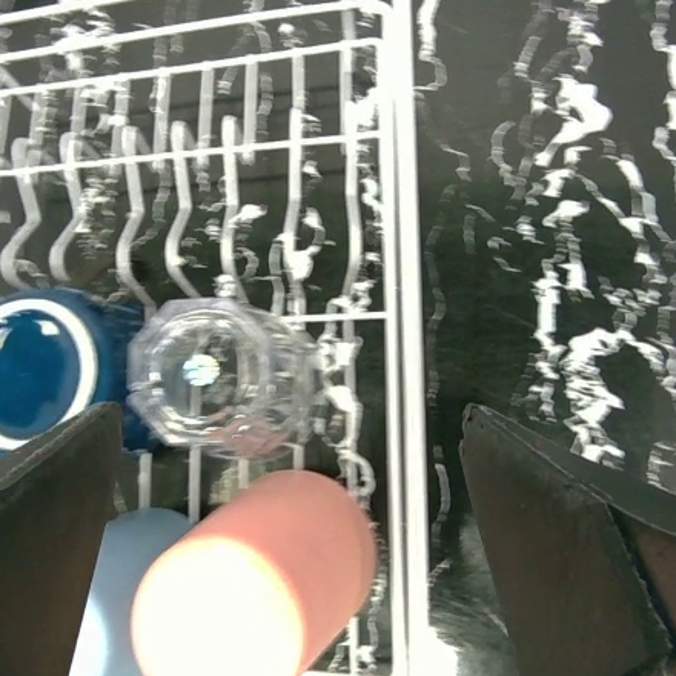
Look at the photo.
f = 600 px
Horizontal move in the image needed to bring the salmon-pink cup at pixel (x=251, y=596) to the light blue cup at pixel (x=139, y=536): left.
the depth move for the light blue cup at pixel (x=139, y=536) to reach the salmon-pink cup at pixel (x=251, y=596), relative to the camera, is closer
